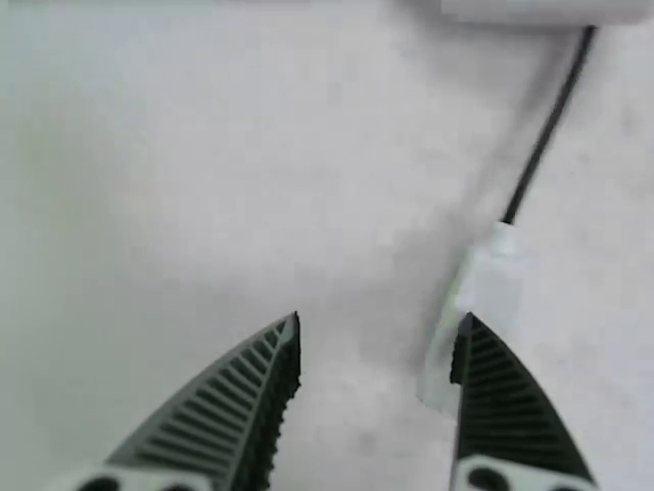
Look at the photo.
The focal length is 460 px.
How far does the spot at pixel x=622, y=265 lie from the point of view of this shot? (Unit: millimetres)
It's about 136 millimetres away.

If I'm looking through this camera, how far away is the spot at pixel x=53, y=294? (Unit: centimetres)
17.2 centimetres.

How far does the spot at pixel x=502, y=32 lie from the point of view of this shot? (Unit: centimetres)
The depth is 12.5 centimetres.

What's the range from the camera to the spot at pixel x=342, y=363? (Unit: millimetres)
Roughly 159 millimetres.

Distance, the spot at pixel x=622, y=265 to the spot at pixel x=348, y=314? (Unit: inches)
I get 3.3 inches.

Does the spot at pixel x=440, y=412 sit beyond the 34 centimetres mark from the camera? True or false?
False.

